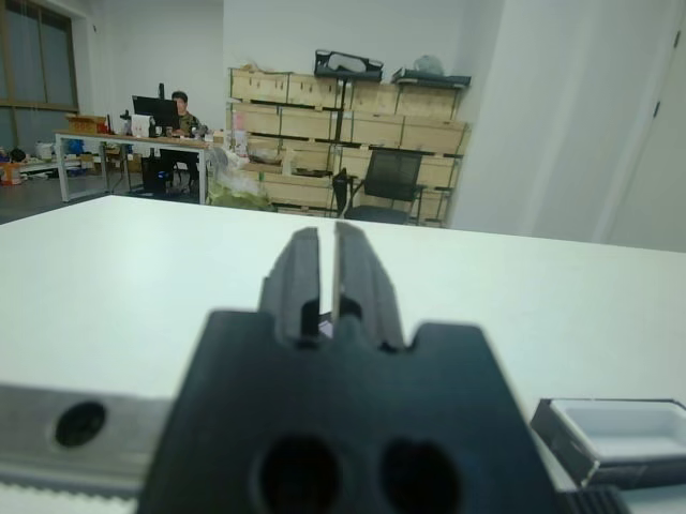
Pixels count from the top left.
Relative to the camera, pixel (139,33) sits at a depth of 3.8m.
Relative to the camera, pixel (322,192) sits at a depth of 2.9m.
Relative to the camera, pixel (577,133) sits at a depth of 2.3m.
